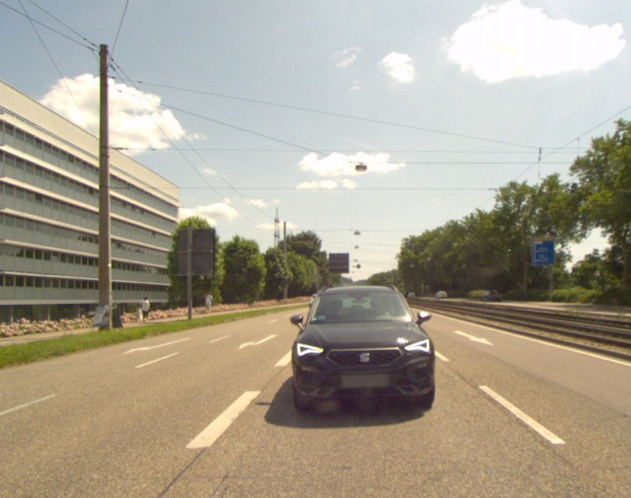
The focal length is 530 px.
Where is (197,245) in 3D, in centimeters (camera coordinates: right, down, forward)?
(-681, -4, 3223)

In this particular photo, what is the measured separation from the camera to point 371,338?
19.7ft

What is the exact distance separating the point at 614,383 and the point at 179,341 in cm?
1492

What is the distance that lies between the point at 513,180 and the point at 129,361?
2765 inches

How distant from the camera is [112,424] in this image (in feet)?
23.3

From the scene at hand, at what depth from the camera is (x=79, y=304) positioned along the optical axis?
76.5 metres

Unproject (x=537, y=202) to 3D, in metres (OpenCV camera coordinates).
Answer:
(30.18, -6.04, 70.68)

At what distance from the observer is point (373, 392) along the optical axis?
585 centimetres

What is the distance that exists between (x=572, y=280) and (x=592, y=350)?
61.9 metres

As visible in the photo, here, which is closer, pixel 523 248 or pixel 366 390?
pixel 366 390

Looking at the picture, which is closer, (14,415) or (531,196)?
(14,415)

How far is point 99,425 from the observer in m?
7.05

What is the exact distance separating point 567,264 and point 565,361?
2779 inches

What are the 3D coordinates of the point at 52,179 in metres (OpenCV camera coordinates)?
(-32.91, -8.37, 70.84)

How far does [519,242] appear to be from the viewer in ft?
240

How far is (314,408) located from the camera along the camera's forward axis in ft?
19.7

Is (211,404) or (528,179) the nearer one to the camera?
(211,404)

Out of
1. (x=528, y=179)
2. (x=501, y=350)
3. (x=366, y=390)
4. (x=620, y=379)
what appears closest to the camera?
(x=366, y=390)

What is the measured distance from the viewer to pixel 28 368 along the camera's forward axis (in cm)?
1350

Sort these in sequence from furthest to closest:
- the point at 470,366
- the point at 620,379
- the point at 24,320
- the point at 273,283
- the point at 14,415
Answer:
1. the point at 273,283
2. the point at 24,320
3. the point at 470,366
4. the point at 620,379
5. the point at 14,415

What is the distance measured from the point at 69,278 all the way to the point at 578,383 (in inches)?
2940

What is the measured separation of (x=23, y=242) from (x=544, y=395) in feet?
214

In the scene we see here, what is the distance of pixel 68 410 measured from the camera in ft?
26.6
